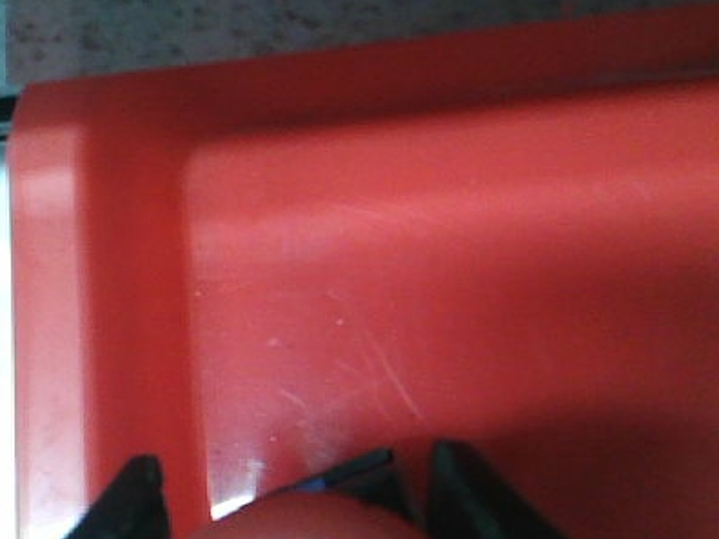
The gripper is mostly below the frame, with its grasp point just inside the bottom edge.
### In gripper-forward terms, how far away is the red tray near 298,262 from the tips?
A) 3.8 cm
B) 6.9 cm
B) 6.9 cm

